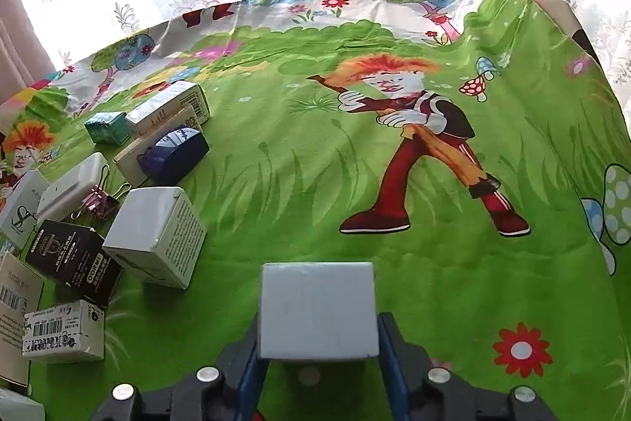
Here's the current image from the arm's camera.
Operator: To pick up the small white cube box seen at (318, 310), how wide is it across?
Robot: About 1.6 inches
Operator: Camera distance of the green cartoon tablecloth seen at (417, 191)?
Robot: About 7.0 inches
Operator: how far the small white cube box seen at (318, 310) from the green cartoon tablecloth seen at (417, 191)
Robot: About 4.5 inches
